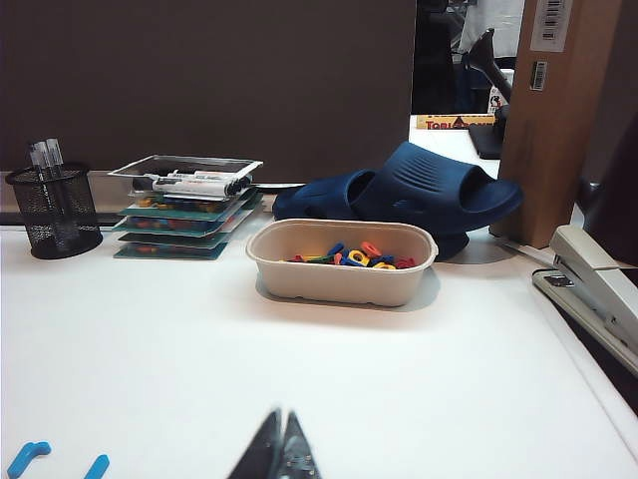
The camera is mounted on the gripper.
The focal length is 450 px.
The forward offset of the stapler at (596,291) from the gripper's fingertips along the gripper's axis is 25.3 centimeters.
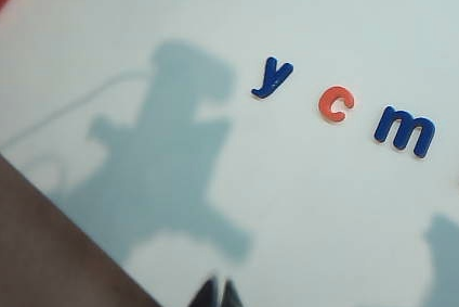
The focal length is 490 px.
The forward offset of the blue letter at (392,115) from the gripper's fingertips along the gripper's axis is 19.9 centimeters.
